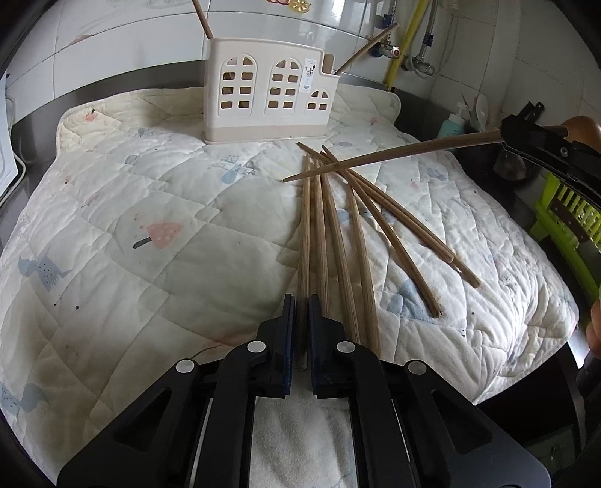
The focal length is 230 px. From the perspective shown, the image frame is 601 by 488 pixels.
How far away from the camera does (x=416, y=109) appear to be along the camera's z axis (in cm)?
54.2

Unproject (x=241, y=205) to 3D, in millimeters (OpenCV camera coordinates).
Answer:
(-50, -30, 183)

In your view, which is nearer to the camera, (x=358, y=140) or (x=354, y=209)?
(x=354, y=209)

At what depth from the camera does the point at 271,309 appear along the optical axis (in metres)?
0.124

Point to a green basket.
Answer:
(571, 210)

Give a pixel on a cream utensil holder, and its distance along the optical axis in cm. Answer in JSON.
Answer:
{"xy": [263, 101], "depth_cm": 25.5}

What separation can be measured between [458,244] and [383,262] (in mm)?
108

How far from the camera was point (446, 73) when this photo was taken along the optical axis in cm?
46.0

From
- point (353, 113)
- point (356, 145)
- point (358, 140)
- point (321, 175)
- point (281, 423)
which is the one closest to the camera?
point (281, 423)

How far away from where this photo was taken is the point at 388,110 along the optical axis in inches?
19.79

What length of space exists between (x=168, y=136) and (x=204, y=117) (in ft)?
0.231

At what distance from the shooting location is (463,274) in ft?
0.561

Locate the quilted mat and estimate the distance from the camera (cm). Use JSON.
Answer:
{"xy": [150, 188], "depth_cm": 17.9}

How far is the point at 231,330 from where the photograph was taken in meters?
0.111

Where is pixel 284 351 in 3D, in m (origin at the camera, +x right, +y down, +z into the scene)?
(-0.007, 0.040, 0.079)

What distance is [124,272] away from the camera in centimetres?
11.6

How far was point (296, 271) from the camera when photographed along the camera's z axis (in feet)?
0.480

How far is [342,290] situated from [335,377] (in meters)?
0.074

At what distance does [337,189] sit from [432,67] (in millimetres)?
512

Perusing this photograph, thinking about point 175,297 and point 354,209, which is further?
point 354,209
